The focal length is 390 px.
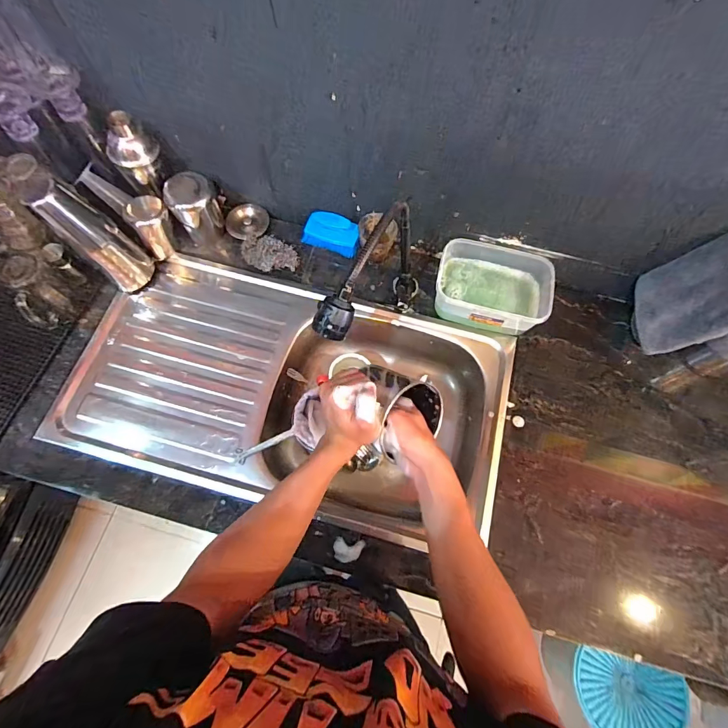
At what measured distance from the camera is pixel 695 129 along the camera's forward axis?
0.48 metres

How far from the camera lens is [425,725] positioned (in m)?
0.28

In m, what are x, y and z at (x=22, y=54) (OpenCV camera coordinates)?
(-0.505, -0.457, 0.581)

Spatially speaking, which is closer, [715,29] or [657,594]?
[715,29]

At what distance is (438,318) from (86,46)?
0.71 m

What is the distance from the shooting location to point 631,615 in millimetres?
576

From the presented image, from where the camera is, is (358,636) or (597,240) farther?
(597,240)

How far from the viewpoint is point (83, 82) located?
630 mm

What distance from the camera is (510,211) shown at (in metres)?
0.66

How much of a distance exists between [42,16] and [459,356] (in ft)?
2.75

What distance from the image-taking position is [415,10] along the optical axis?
1.475ft

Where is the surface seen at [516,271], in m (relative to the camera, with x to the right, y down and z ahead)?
(0.293, -0.177, 0.753)

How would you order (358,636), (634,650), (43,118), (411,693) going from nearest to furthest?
(411,693) → (358,636) → (634,650) → (43,118)

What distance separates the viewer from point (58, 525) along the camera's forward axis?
128.5cm

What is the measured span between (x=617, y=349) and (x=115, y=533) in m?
1.64

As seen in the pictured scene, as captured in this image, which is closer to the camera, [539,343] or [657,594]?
[657,594]

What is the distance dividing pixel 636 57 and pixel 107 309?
0.88m

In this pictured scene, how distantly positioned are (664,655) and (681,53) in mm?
764

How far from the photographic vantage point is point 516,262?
2.414ft

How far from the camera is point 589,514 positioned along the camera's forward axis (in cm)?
63.0

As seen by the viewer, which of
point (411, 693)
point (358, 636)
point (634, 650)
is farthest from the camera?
point (634, 650)

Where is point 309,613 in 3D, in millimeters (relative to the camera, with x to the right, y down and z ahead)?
(-53, 245, 385)

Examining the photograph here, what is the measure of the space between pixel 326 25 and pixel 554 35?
26.8cm
